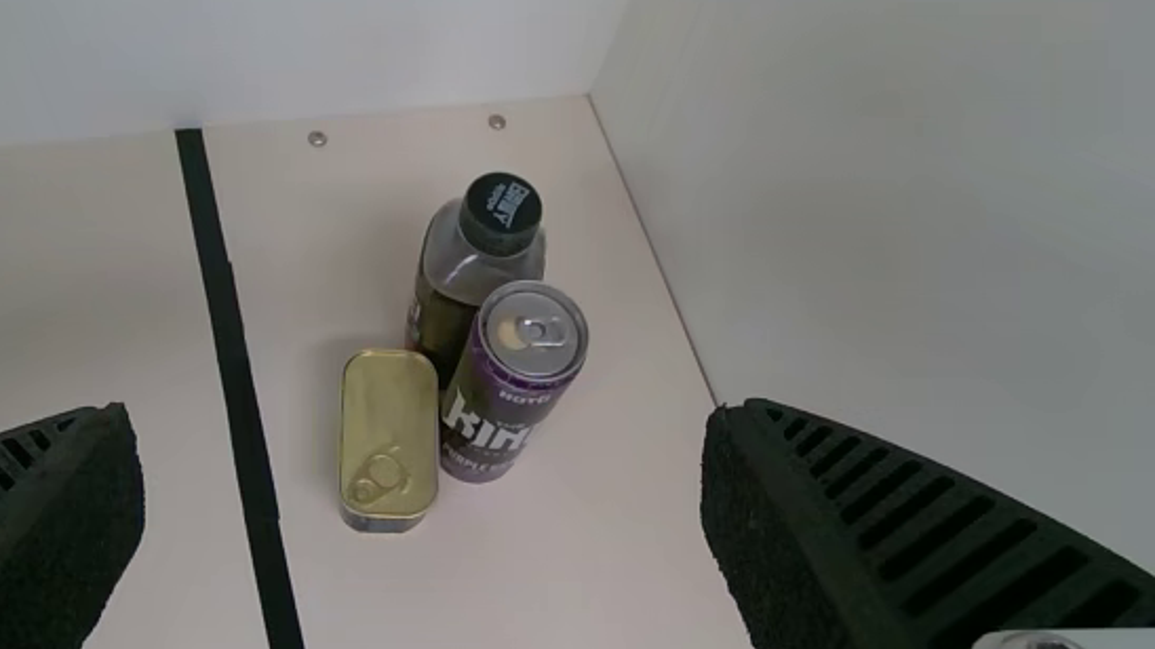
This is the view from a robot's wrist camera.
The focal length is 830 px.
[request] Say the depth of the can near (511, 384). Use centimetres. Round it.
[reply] That's 39 centimetres.
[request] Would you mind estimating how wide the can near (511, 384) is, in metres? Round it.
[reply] My estimate is 0.05 metres.
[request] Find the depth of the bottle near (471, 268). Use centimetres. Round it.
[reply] 43 centimetres, roughly.
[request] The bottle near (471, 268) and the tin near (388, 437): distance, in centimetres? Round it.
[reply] 11 centimetres or so.
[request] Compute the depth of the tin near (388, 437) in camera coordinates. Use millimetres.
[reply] 471 millimetres, roughly.
